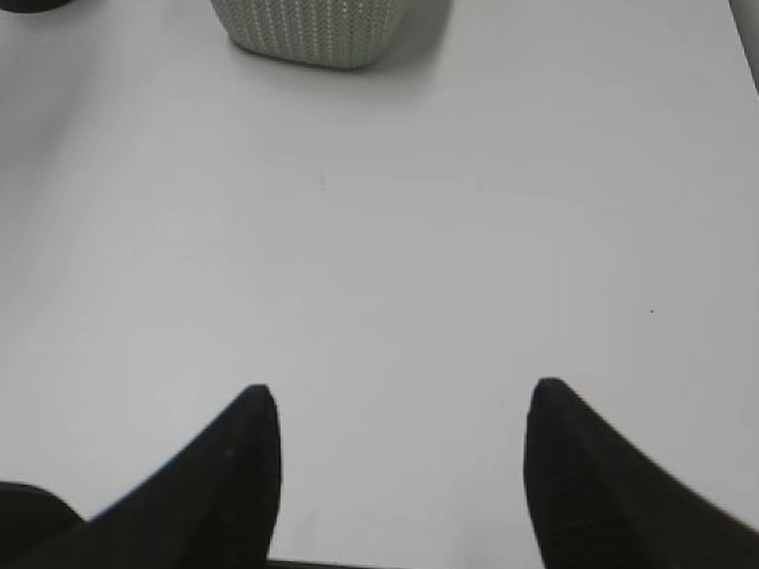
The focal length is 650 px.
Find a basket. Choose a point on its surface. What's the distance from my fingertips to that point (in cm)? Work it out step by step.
Where the fingertips would meet: at (408, 434), depth: about 12.1 cm
Basket: at (341, 34), depth: about 44.6 cm
Forward = object depth - fingertip depth = 44.6 - 12.1 = 32.5 cm
Right of the fingertips: about -4.8 cm
Down from the fingertips: about -20.4 cm
Total distance = sqrt(forward^2 + right^2 + down^2) = sqrt(32.5^2 + (-4.8)^2 + (-20.4)^2) = 38.7 cm
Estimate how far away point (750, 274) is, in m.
0.413
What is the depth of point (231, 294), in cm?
37.3
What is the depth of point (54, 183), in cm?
40.3
